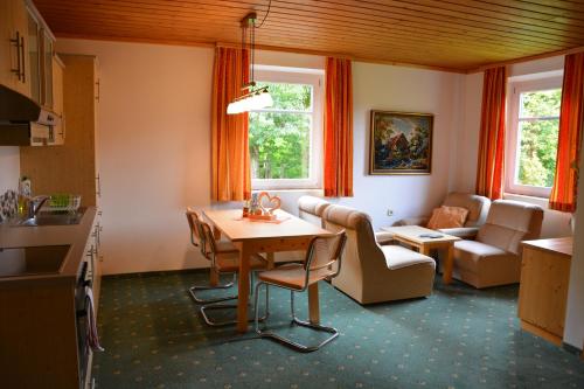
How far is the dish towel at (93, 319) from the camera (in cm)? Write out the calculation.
Edges: (85, 286), (98, 351)
Physical size: about 31.2 cm
Size in the image = sqrt((98 - 85)^2 + (351 - 286)^2) = 66 px
Focal length: about 460 px
Distance = focal length * physical size / size in the image = 460 * 31.2 / 66 = 217.5 cm
